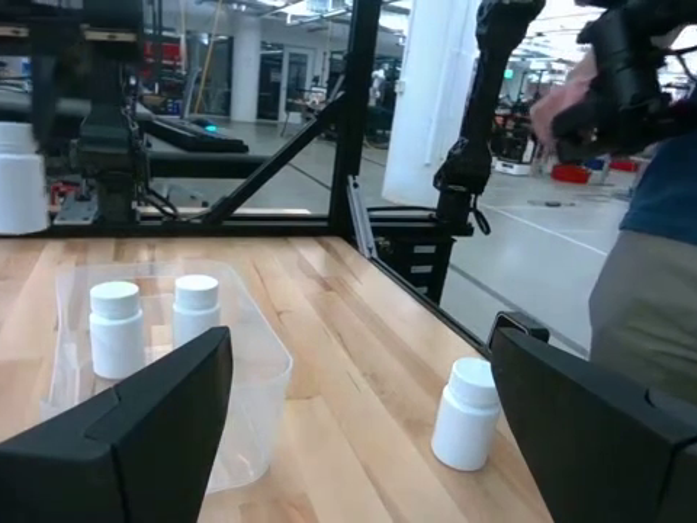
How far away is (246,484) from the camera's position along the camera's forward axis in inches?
9.99

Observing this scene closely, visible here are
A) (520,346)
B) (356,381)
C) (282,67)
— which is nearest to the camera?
(520,346)

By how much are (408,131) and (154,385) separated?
3.14 metres

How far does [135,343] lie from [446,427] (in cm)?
21.5

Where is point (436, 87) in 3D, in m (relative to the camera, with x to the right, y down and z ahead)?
(0.542, -1.082, 2.970)

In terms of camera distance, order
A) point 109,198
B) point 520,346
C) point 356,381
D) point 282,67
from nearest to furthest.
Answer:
point 520,346
point 356,381
point 109,198
point 282,67

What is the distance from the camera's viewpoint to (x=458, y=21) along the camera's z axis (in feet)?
9.31

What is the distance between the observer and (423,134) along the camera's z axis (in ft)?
10.04

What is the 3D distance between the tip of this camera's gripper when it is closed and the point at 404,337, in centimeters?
30.2

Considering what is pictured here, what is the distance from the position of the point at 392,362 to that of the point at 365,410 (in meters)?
0.06

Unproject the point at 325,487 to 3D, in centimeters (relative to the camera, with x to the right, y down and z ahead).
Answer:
(-1.3, 12.6, 25.9)

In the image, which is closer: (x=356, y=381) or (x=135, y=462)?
(x=135, y=462)

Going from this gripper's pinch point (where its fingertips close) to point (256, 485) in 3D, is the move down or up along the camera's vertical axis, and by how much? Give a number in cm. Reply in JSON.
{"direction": "down", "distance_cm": 10.3}

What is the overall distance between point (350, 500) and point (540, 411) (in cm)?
19.9

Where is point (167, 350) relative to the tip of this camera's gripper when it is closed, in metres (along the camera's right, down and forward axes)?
(-0.141, 0.047, 0.237)

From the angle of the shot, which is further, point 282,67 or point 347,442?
point 282,67

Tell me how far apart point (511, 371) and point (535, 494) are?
0.23 metres

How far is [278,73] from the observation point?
2986 mm

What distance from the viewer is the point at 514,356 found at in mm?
97

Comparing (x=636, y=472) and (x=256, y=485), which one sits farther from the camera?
(x=256, y=485)

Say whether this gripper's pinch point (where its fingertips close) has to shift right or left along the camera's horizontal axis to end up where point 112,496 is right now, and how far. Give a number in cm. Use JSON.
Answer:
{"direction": "left", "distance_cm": 3.2}

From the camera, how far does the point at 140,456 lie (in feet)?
0.20

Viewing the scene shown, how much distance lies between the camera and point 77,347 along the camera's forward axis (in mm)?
331

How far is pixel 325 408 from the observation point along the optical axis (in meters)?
0.32

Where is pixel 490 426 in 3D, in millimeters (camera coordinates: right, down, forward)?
(85, 100, 288)

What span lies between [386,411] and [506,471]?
8.1cm

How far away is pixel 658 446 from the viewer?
0.203 ft
